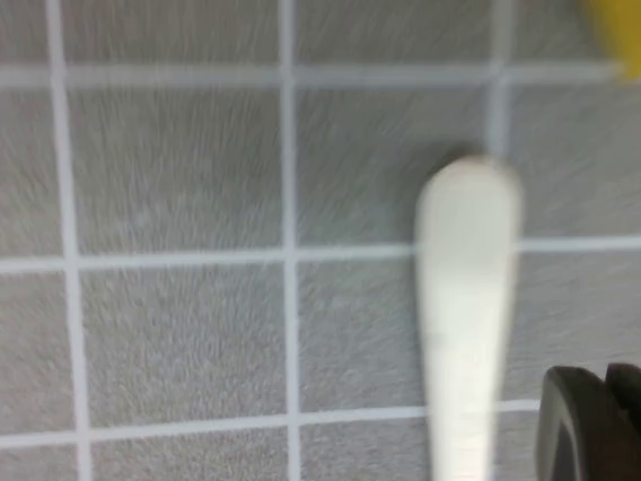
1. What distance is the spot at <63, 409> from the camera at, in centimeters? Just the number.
15.8
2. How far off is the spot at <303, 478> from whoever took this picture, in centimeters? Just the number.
16.6
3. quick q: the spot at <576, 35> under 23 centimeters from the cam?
Yes.
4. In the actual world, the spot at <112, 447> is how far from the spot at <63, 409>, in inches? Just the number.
0.6
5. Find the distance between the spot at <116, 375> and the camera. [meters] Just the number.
0.158
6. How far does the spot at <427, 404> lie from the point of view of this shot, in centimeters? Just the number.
16.7
